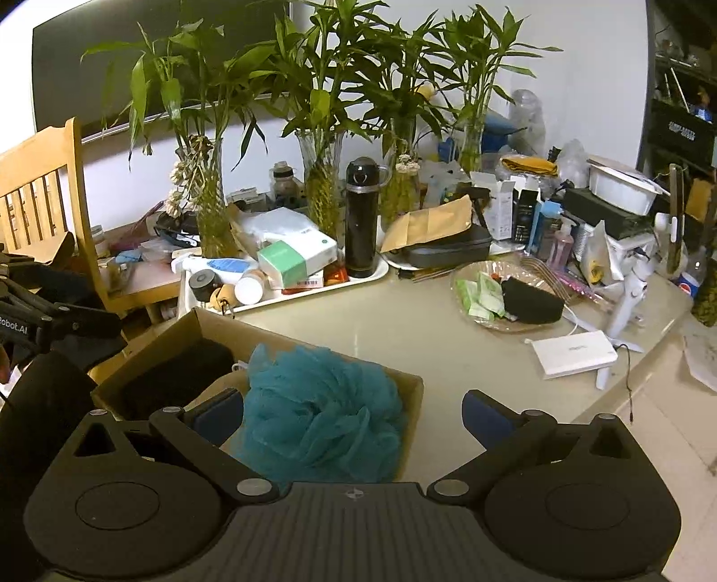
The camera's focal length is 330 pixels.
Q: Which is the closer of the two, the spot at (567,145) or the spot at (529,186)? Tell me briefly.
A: I'd say the spot at (529,186).
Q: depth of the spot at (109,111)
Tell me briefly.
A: Roughly 75.6 centimeters from the viewpoint.
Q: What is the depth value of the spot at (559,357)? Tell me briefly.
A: 48.4 centimeters or so.
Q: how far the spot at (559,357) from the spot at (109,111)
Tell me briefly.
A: Roughly 142.2 centimeters.
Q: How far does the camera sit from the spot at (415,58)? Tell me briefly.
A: I'd estimate 60.8 centimeters.
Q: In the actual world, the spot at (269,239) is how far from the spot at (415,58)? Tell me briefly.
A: My estimate is 55.0 centimeters.
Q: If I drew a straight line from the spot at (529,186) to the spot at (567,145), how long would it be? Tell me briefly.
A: About 40.7 centimeters, straight-line.
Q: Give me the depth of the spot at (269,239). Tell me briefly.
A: I'd estimate 70.4 centimeters.
